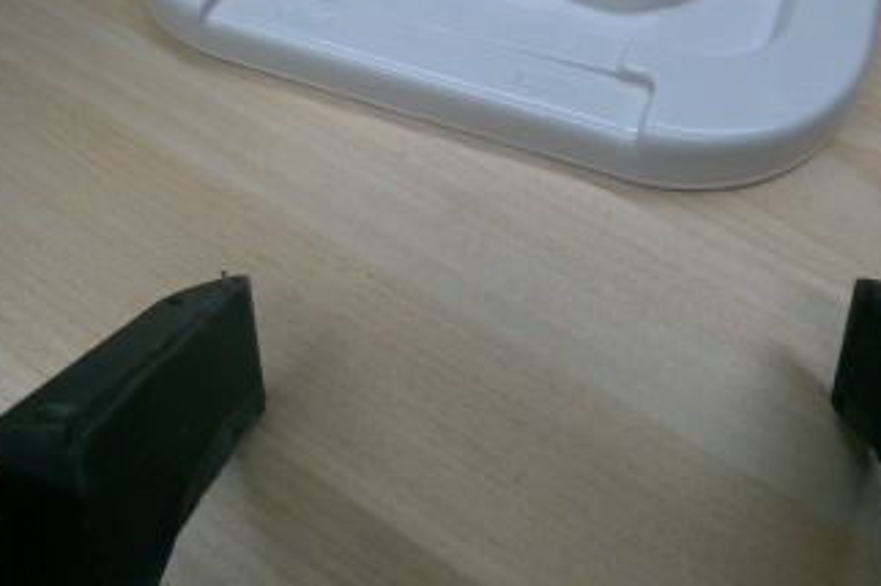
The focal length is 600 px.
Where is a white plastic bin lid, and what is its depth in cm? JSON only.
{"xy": [649, 53], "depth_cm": 11.4}
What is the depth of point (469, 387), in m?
0.10
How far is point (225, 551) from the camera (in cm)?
8.6
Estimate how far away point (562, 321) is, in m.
0.10
